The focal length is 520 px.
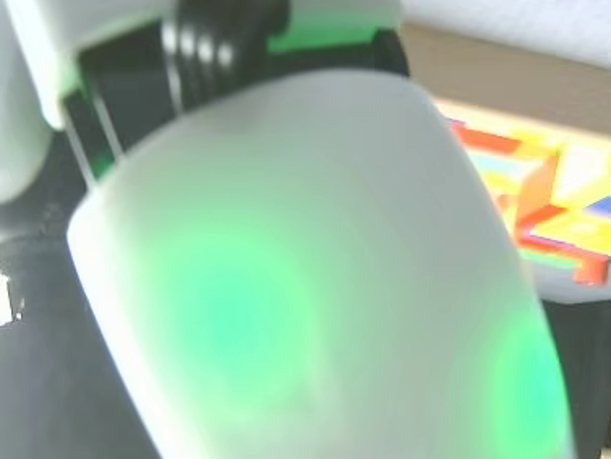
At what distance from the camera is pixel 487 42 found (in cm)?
19.5

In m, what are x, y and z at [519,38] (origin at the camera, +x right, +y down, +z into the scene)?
(0.079, -0.071, 0.188)

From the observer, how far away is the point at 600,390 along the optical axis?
3.089 feet

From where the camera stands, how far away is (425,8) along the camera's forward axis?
0.189 meters

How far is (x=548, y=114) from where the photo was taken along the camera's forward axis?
0.619 ft

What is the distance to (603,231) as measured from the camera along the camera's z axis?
10.68 inches

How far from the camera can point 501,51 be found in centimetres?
19.4

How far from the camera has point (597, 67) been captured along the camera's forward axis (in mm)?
189

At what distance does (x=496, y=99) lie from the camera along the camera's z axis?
19.2 cm

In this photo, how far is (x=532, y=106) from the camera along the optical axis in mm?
190

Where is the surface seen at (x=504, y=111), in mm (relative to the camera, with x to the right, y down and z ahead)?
(75, -45, 191)
